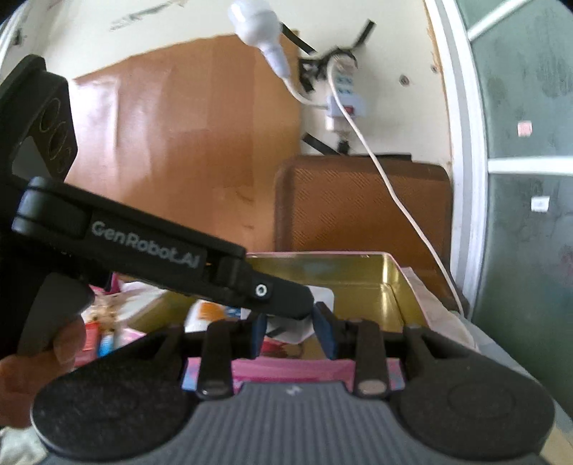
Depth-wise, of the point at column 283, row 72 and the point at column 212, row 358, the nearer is the point at column 212, row 358.
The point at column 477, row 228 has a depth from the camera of 41 centimeters.
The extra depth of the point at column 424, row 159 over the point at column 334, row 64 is 10 centimeters.
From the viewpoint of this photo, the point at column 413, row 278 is 45 centimeters away.
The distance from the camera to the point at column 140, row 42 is 42 centimeters.
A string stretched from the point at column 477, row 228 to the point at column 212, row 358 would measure 51 centimeters.
